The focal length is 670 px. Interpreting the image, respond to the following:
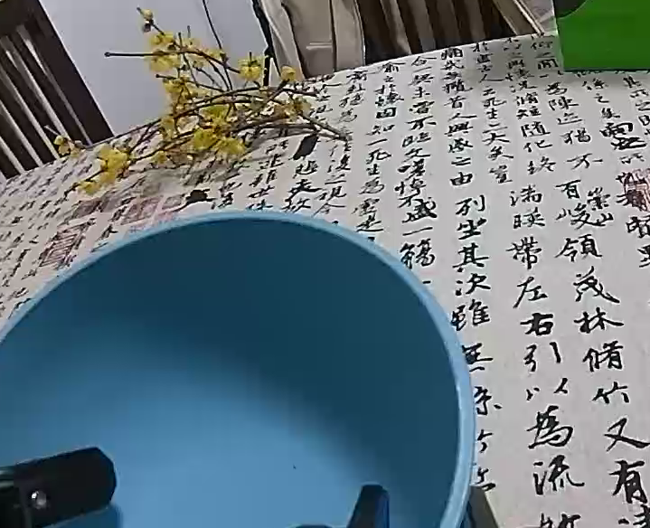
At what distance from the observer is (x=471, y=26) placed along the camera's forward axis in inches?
49.35

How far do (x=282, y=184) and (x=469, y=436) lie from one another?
17.22 inches

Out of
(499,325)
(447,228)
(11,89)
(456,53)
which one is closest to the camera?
(499,325)

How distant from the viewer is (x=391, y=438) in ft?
0.58

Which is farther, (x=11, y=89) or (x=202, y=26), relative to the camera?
(x=202, y=26)

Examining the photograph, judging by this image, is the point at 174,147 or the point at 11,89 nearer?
the point at 174,147

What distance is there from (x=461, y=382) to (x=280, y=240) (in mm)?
75

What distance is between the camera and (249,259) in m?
0.20

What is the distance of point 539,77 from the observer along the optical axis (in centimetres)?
56.7

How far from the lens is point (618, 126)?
1.521 ft

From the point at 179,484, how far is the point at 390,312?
0.09m

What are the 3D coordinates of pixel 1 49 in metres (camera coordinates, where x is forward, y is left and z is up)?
(1.120, 0.616, 0.413)

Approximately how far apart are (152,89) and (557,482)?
1630mm

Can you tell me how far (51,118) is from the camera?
123.6cm

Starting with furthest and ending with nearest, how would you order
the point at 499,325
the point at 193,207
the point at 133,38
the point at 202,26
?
1. the point at 202,26
2. the point at 133,38
3. the point at 193,207
4. the point at 499,325

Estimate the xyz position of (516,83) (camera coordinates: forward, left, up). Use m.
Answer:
(0.570, -0.166, 0.164)

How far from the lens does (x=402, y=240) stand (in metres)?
0.43

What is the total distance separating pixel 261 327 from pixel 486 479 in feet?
0.43

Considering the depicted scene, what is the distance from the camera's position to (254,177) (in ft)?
1.89

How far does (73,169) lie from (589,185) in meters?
0.60

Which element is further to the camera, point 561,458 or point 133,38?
point 133,38

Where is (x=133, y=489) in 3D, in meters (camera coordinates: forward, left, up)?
(0.197, 0.062, -0.068)

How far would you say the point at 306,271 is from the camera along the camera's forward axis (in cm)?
19.1
